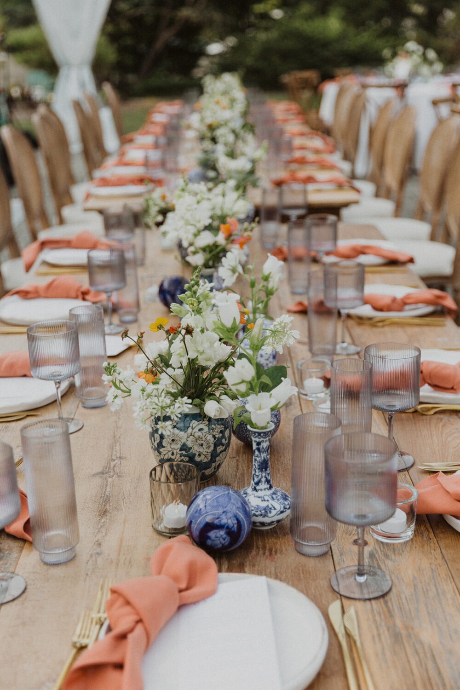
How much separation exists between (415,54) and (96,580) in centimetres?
874

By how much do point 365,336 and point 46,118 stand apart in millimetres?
2936

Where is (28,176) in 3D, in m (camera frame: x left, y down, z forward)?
(0.92, -0.76, 3.46)

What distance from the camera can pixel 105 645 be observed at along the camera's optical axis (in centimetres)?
84

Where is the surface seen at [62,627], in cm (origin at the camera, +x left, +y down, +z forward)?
(21, 35, 94)

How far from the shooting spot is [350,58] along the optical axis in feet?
48.6

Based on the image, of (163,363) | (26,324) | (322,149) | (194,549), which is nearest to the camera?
(194,549)

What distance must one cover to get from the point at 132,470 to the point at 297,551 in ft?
1.16

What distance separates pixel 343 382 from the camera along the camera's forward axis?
1219mm

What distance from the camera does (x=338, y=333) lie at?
192 cm

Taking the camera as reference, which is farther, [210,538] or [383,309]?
[383,309]

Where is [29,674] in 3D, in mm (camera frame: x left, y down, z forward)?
(229, 376, 871)

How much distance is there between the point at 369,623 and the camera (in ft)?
3.07

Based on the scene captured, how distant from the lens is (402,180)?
4012mm

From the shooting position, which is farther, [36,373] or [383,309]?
[383,309]

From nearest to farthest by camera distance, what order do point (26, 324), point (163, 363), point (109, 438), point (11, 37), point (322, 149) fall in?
point (163, 363) → point (109, 438) → point (26, 324) → point (322, 149) → point (11, 37)

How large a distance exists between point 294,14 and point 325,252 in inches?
590

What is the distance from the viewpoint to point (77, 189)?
15.9ft

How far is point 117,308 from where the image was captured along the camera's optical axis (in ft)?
6.84

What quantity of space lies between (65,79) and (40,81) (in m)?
6.86

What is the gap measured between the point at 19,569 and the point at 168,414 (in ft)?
1.00

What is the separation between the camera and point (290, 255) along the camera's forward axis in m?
2.23

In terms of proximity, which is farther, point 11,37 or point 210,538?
point 11,37
